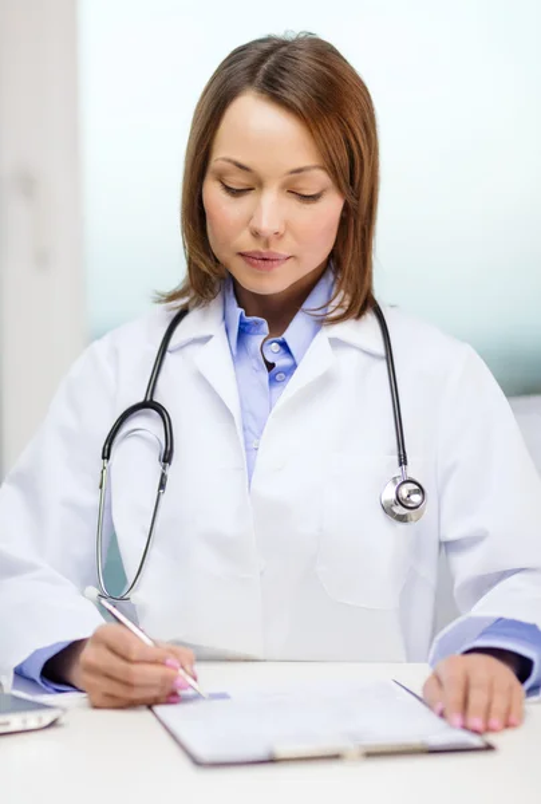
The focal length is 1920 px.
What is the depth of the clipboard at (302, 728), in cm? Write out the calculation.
Endpoints: (186, 754), (483, 736)
Real span: about 21.8 cm
Apparent span = sqrt((483 - 186)^2 + (754 - 736)^2) = 298 px
Depth = focal length * real span / apparent span = 1920 * 21.8 / 298 = 140.5 cm
